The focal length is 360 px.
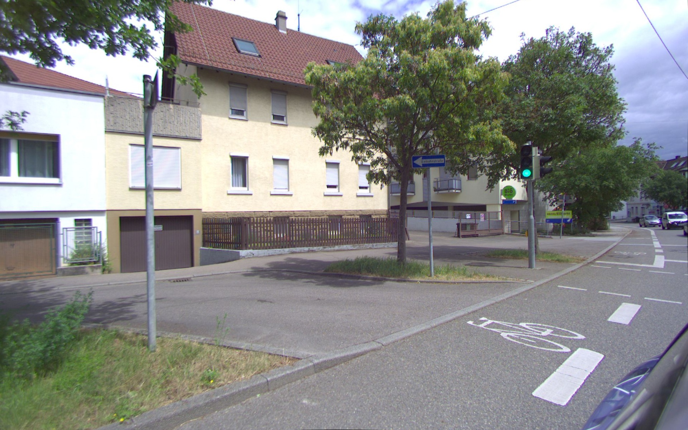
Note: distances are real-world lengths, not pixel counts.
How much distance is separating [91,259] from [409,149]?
35.2 feet

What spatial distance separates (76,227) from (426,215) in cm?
2245

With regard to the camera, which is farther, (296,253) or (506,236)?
(506,236)

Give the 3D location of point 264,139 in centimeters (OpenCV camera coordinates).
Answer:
(-341, -314, 1617)

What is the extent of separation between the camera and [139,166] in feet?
43.3

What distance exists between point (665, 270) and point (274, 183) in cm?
1389

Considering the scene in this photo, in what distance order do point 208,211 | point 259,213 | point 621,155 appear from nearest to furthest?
point 208,211, point 259,213, point 621,155

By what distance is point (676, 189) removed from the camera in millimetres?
59789

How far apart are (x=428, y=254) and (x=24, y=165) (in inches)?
553

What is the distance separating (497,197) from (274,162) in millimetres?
19578

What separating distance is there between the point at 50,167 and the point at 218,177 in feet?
18.3

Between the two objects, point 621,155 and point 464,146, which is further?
point 621,155

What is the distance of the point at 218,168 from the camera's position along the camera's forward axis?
49.7 feet

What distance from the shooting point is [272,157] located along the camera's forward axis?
1638cm

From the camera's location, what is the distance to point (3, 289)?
8.22 metres

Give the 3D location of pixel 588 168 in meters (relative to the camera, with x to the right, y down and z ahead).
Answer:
(20.04, -3.25, 28.67)

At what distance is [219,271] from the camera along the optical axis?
10.5 meters

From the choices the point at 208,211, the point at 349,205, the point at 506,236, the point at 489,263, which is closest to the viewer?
the point at 489,263

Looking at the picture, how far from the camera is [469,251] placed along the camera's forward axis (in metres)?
14.2

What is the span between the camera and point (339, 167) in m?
18.2

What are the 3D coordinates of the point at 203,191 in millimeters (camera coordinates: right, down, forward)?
(-5645, -789, 14813)

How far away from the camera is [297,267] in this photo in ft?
34.1
